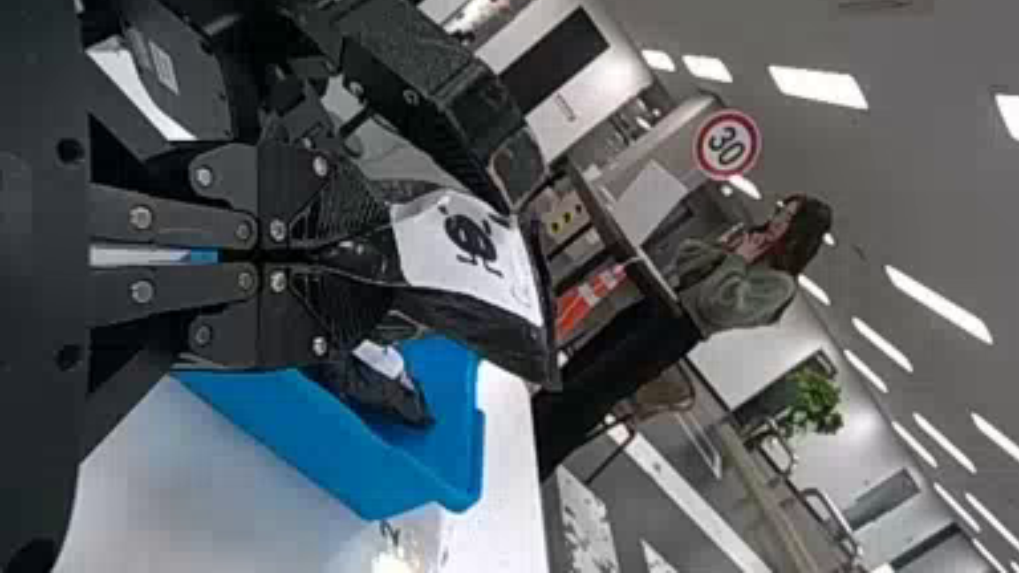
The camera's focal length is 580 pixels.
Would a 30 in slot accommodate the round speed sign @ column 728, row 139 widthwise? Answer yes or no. yes
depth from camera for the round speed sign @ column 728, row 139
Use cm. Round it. 362 cm
